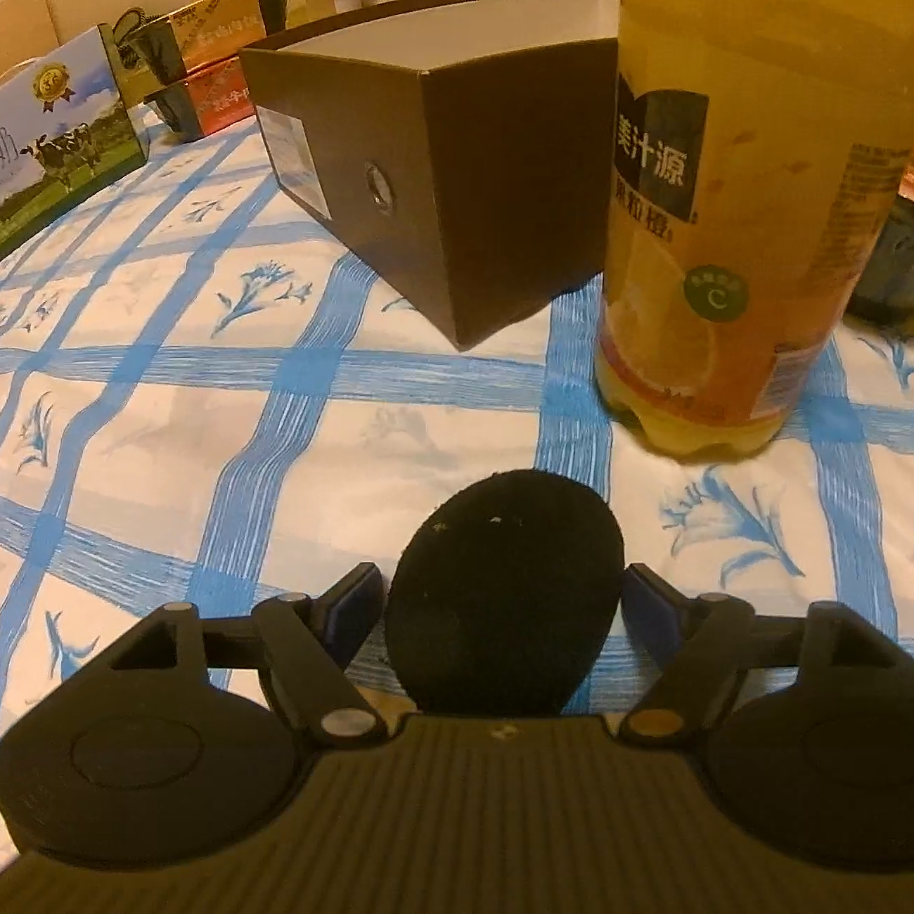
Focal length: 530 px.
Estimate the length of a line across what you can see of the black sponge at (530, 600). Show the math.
Real span ≈ 6.2 cm
Edges: (395, 574), (613, 616)
Span in pixels = √((613 − 395)² + (616 − 574)²) = 222 px
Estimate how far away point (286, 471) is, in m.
0.189
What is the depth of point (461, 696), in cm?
12.5
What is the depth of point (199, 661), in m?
0.071
